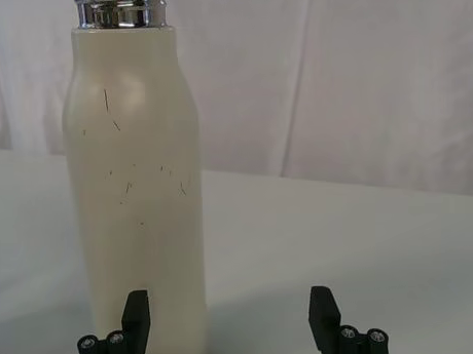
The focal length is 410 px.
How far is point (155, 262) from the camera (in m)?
0.192
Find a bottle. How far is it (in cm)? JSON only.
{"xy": [130, 118], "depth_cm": 17.2}
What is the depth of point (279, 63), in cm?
54.3
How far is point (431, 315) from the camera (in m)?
0.289
